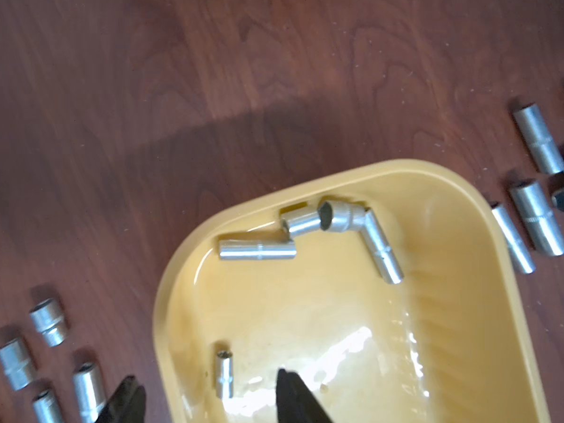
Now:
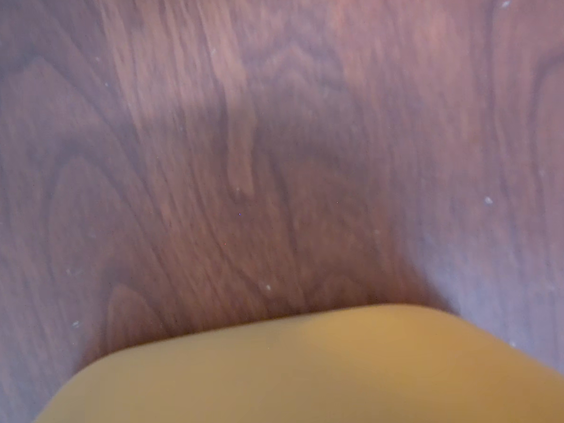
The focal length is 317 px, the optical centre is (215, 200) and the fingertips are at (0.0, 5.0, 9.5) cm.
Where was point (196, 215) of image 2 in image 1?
[240, 156]
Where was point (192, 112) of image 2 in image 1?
[237, 110]
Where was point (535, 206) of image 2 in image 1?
[384, 146]
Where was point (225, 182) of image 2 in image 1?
[252, 140]
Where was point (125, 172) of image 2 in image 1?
[209, 139]
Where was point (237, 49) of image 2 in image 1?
[254, 84]
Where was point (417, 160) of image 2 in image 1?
[332, 127]
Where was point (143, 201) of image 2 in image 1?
[217, 151]
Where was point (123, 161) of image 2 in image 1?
[208, 133]
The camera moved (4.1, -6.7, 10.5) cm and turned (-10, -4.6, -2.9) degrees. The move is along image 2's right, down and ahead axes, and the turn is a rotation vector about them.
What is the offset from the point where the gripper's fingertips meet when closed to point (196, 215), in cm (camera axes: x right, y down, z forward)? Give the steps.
Match in image 1: (240, 156)
Lens distortion: small
Without the rotation = (240, 156) rotated by (10, 4.6, 2.9) degrees = (271, 99)
Shift in y = 99 - 215 = -116 px
Pixels from centre = 99 - 200 = -101 px
Depth = (focal length * move down - pixels from centre * move ahead) / shift = (317 * (-6.7) - (-101) * 10.5) / (-116) = (-2123.9 - (-1060.5)) / (-116) = -1063.4 / (-116) = 9.2 cm
Right of the camera = (x - centre x) * depth / focal length = (196 - 215) * 9.2 / 317 = -0.6 cm
Down from the camera = (y - centre y) * depth / focal length = (215 - 200) * 9.2 / 317 = 0.4 cm
From the fingertips = (right, down, depth) - fingertips = (-0.6, 0.4, 9.2) - (0.0, 5.0, 9.5) = (-0.6, -4.6, -0.3) cm
Would the fingertips close on that exact spot? no
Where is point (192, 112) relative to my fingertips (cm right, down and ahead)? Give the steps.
Match in image 1: (237, 110)
Lens distortion: small
Without the rotation = (237, 110) rotated by (10, 4.6, 2.9) degrees = (272, 47)
Shift in x = 272 - 192 = 80 px
Pixels from centre = 272 - 215 = 57 px
Depth = (focal length * move right - pixels from centre * move ahead) / shift = (317 * 4.1 - 57 * 10.5) / 80 = (1299.7 - 598.5) / 80 = 701.2 / 80 = 8.8 cm
Right of the camera = (x - centre x) * depth / focal length = (192 - 215) * 8.8 / 317 = -0.6 cm
Down from the camera = (y - centre y) * depth / focal length = (112 - 200) * 8.8 / 317 = -2.4 cm
From the fingertips = (right, down, depth) - fingertips = (-0.6, -2.4, 8.8) - (0.0, 5.0, 9.5) = (-0.6, -7.4, -0.7) cm
Would the fingertips close on that exact spot? no
